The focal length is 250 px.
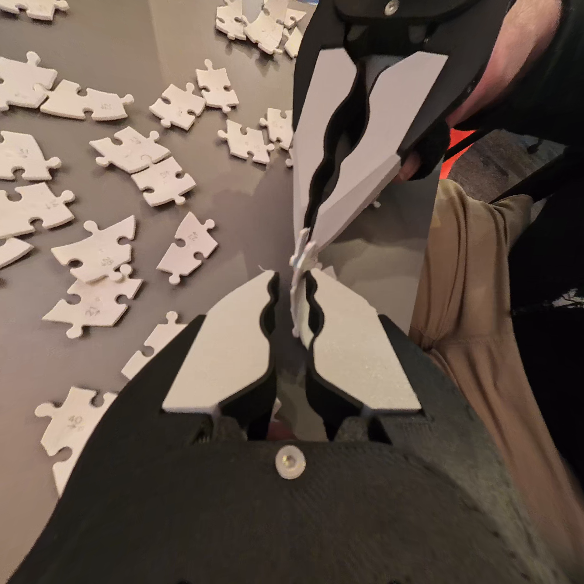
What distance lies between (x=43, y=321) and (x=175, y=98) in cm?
15.8

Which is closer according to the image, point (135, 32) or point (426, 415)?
point (426, 415)

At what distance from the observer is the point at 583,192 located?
245 millimetres

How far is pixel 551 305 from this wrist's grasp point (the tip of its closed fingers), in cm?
25.7

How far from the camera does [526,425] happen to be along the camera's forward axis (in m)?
0.24

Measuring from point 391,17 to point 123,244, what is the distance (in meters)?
0.17

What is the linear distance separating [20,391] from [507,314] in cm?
38.8

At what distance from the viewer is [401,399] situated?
0.06m

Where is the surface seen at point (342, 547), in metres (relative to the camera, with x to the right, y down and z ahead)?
(0.008, 0.041, 0.039)

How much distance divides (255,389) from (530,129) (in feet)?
1.02

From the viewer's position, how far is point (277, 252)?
17.0 cm

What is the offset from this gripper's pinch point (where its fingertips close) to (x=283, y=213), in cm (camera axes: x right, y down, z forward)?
(-0.6, -4.7, 3.6)

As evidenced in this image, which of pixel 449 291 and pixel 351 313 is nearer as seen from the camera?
pixel 351 313

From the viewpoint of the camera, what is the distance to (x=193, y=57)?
18.2 cm

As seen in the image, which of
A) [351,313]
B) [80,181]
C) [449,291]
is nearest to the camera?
[351,313]

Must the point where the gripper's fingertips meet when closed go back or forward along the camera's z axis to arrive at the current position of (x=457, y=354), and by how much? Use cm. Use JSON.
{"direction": "forward", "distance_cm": 15.0}

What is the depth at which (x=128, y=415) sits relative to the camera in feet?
0.20

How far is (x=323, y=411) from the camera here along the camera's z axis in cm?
7.3

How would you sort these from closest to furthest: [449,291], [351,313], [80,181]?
[351,313]
[80,181]
[449,291]

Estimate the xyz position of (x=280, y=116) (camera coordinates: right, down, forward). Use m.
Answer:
(-0.009, -0.140, 0.196)

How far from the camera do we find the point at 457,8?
3.90 inches

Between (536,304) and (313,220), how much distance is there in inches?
10.10

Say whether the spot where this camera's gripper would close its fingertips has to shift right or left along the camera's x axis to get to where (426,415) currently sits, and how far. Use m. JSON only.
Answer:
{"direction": "right", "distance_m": 0.033}

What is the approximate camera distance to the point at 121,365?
0.12 metres

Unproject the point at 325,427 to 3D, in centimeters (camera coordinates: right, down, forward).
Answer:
(2.1, 8.5, 15.3)

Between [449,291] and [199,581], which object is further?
[449,291]

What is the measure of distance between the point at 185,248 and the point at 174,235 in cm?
1.1
